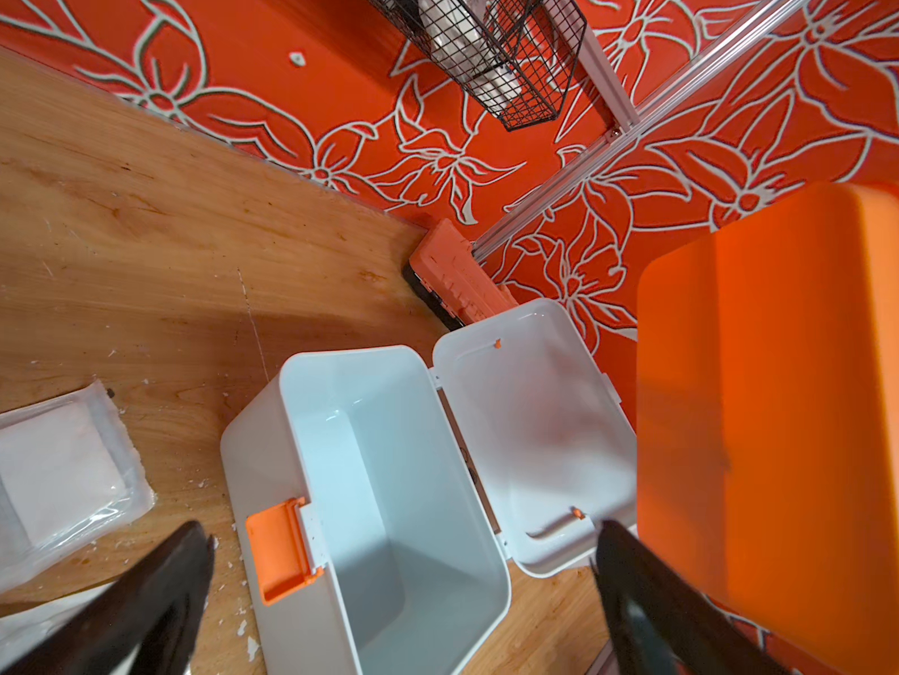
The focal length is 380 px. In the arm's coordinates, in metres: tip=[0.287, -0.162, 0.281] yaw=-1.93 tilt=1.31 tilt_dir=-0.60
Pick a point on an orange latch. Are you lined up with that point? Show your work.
Orange latch: pixel (287, 571)
Going straight down, the gripper lands at: (133, 640)
Error right in the image ≈ 0.046 m
Error up in the image ≈ 0.025 m
Image right, in the arm's axes = (cos(yaw), sin(yaw)) = (cos(-1.93), sin(-1.93)) = (-0.352, -0.936)
Image up, in the arm's axes = (-sin(yaw), cos(yaw)) = (0.936, -0.352)
Move = error right × image right + error up × image up = 0.046 × (-0.352, -0.936) + 0.025 × (0.936, -0.352) = (0.007, -0.052) m
New position = tip + move = (0.287, -0.162) + (0.007, -0.052) = (0.294, -0.214) m
Distance to move = √(0.007² + (-0.052)²) = 0.052 m
Lined up (within 0.02 m)? 0.052 ≥ 0.02, so no
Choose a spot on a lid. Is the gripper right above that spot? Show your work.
Lid: pixel (532, 399)
Going straight down, the gripper lands at: (133, 640)
Error right in the image ≈ 0.251 m
Error up in the image ≈ 0.185 m
Image right, in the arm's axes = (cos(yaw), sin(yaw)) = (cos(-1.93), sin(-1.93)) = (-0.352, -0.936)
Image up, in the arm's axes = (-sin(yaw), cos(yaw)) = (0.936, -0.352)
Move = error right × image right + error up × image up = 0.251 × (-0.352, -0.936) + 0.185 × (0.936, -0.352) = (0.085, -0.300) m
New position = tip + move = (0.287, -0.162) + (0.085, -0.300) = (0.372, -0.462) m
Distance to move = √(0.085² + (-0.300)²) = 0.312 m
Lined up (within 0.02 m)? 0.312 ≥ 0.02, so no
